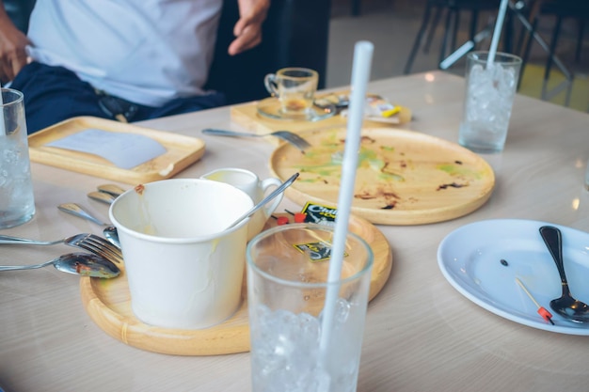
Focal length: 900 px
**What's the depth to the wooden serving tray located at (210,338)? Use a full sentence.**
Relative to the camera, the wooden serving tray located at (210,338) sits at a depth of 687 millimeters.

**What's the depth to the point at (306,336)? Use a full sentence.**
Relative to the camera, the point at (306,336) sits at a depth of 599 millimeters.

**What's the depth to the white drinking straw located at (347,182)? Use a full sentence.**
Relative to the camera, the white drinking straw located at (347,182) sits at a depth of 556 millimeters.

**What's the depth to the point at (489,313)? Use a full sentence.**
Relative to the camera, the point at (489,313) sits at a depth of 756 millimeters.

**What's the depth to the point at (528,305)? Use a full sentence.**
Relative to the camera, the point at (528,305) sits at a depth of 761 millimeters.

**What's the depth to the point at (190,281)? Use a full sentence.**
Relative to the camera, the point at (190,281) sits at a depth of 673 millimeters.

